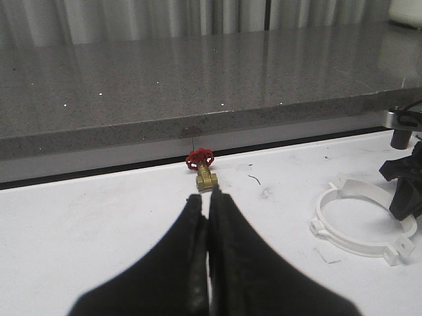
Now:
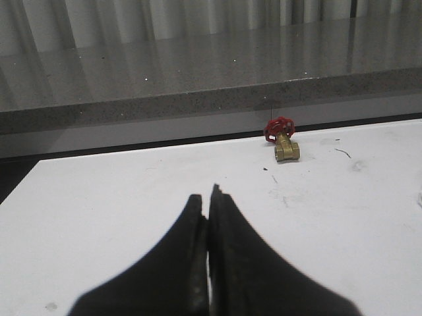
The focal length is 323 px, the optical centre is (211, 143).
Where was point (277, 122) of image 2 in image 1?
[198, 153]
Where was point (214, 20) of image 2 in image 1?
[136, 27]
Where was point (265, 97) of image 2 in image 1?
[186, 128]
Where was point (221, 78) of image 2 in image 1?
[144, 107]
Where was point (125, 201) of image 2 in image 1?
[49, 246]
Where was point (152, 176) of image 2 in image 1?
[76, 214]
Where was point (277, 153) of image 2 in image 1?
[198, 183]
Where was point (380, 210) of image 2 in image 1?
[281, 238]
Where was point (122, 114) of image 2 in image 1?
[40, 147]
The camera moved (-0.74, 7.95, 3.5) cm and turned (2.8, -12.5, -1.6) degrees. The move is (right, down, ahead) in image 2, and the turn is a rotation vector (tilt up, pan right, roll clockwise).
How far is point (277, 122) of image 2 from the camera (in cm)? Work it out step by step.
Same point in image 1: (198, 153)
Lens distortion: small
With the camera's turn undone = (198, 153) rotated by (-2.8, 12.5, 1.6) degrees = (269, 170)
Disparity in y = 170 - 122 = 48 px
Pixels from centre = 170 - 143 = 27 px
Depth = (focal length * move down - pixels from centre * move ahead) / disparity = (323 * 7.95 - 27 * 3.5) / 48 = (2567.85 - 94.5) / 48 = 2473.35 / 48 = 51.5 cm
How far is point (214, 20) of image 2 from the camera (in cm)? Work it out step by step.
Same point in image 1: (136, 27)
Lens distortion: small
With the camera's turn undone = (136, 27) rotated by (-2.8, 12.5, 1.6) degrees = (211, 46)
Disparity in y = 46 - 20 = 26 px
Pixels from centre = 46 - 143 = -97 px
Depth = (focal length * move down - pixels from centre * move ahead) / disparity = (323 * 7.95 - (-97) * 3.5) / 26 = (2567.85 - (-339.5)) / 26 = 2907.35 / 26 = 111.8 cm
